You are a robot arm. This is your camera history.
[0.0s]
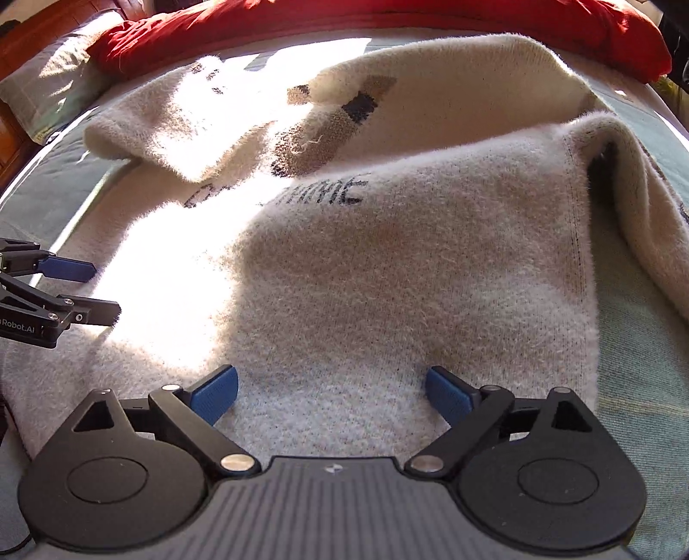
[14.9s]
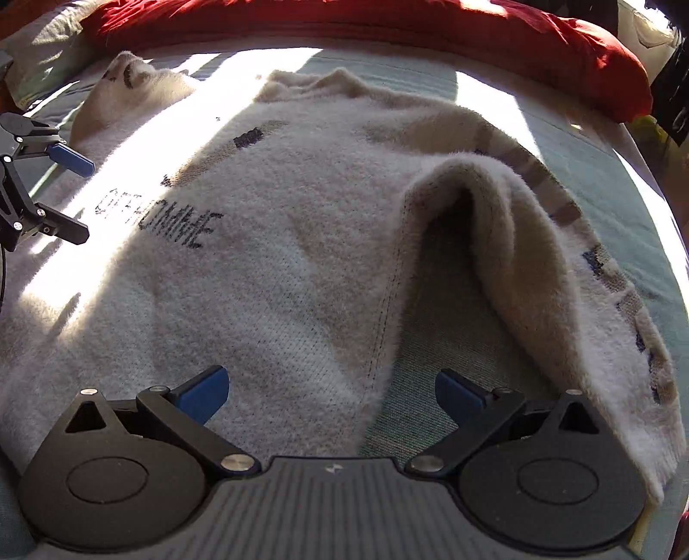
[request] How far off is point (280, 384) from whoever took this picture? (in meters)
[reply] 0.166 m.
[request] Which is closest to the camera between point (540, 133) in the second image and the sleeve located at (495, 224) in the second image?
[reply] The sleeve located at (495, 224) in the second image.
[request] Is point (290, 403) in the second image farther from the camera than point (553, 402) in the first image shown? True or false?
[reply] True.
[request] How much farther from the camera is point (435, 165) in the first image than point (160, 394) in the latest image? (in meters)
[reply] 0.097 m.
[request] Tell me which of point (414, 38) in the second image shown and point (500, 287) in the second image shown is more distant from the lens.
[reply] Point (414, 38) in the second image shown.
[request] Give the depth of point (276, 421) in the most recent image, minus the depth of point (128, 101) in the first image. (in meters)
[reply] -0.087 m.
